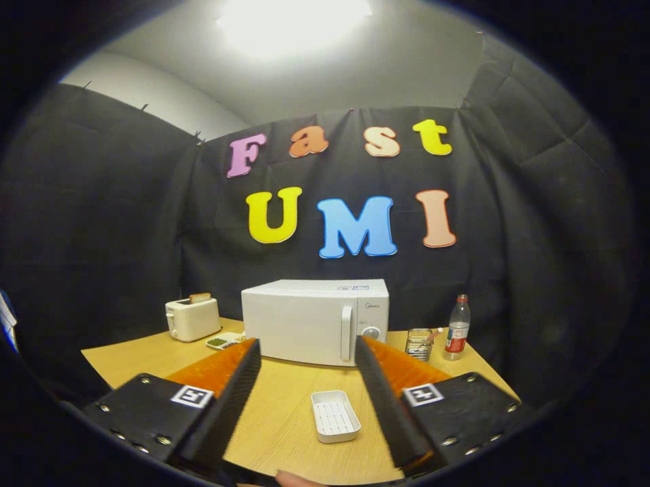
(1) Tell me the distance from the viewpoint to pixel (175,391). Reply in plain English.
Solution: Pixel (175,391) appears at a camera distance of 54 millimetres.
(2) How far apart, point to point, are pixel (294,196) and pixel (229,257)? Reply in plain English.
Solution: distance from pixel (294,196) to pixel (229,257) is roughly 499 millimetres
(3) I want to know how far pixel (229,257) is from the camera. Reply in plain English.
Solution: The distance between the lens and pixel (229,257) is 1100 millimetres.
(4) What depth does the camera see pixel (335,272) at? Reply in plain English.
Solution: The camera is separated from pixel (335,272) by 972 millimetres.
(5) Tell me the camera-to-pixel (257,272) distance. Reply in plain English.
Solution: The camera is separated from pixel (257,272) by 1059 millimetres.
